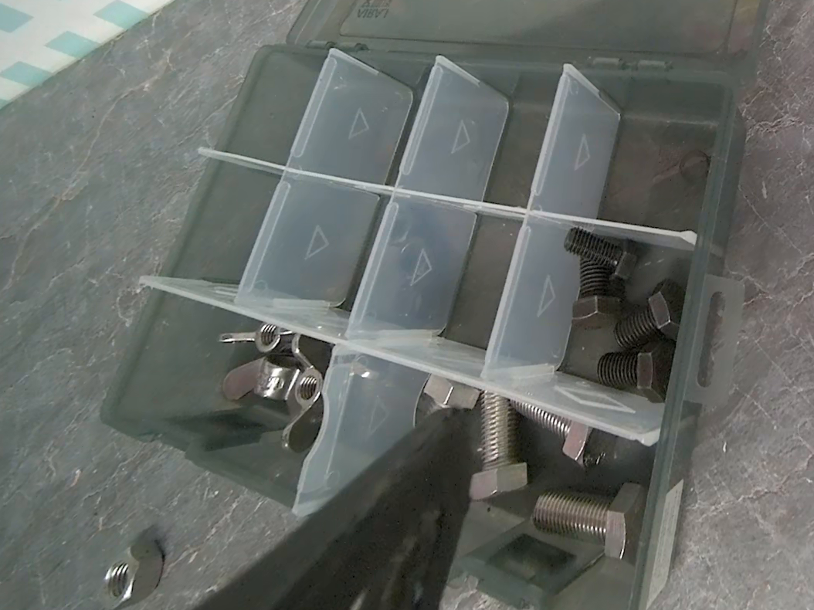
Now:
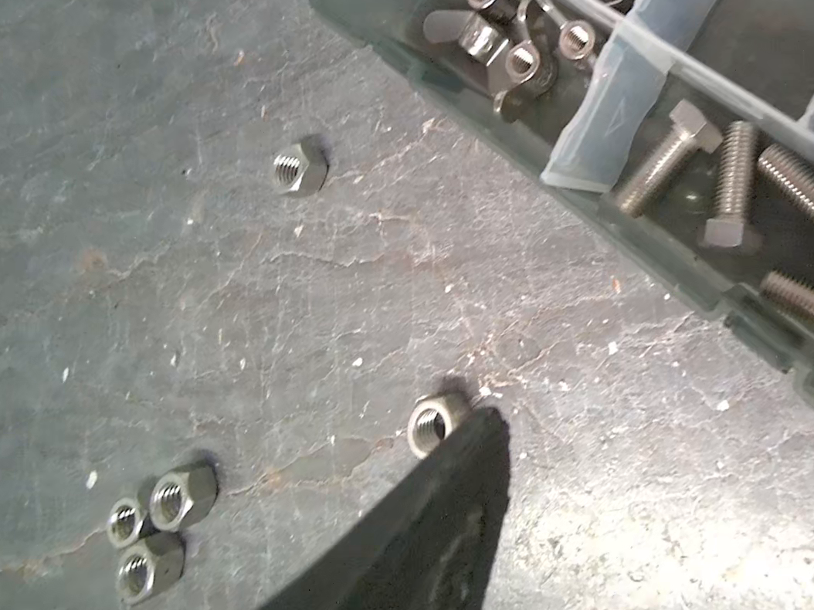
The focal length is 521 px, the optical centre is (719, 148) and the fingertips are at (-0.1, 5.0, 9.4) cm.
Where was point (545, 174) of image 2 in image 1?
[295, 507]
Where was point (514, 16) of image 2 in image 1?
[293, 350]
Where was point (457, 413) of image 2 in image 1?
out of view
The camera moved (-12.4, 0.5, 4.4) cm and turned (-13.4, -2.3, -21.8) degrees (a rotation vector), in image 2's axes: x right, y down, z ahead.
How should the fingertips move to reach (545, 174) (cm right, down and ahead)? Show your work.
Match in image 1: (295, 507)
Lens distortion: small
With the camera's turn undone = (295, 507) rotated by (13.4, 2.3, 21.8) degrees = (293, 194)
Shift in x = 293 − 545 = -252 px
Pixels from centre = 293 − 719 = -426 px
Depth = (focal length × move right − pixels from centre × move ahead) ÷ shift = (521 × (-12.4) − (-426) × 4.4) ÷ (-252) = (-6460.4 − (-1874.4)) ÷ (-252) = -4586 ÷ (-252) = 18.2 cm
Right of the camera = (x − centre x) × depth ÷ focal length = (545 − 719) × 18.2 ÷ 521 = -6.1 cm
Down from the camera = (y − centre y) × depth ÷ focal length = (174 − 148) × 18.2 ÷ 521 = 0.9 cm
Offset = (right, down, depth) − fingertips = (-6.1, 0.9, 18.2) − (-0.1, 5.0, 9.4) = (-6.0, -4.1, 8.8) cm
Is that point where the fingertips would close? no
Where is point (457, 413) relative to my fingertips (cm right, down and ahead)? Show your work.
Match in image 1: out of view, so can't triangulate
Depth by eye ≈ 22.9 cm
Right of the camera ≈ -11.6 cm
Down from the camera ≈ 11.0 cm
Offset = (right, down, depth) − fingertips = (-11.6, 11.0, 22.9) − (-0.1, 5.0, 9.4) = (-11.5, 6.0, 13.5) cm
Is that point where the fingertips would close? no
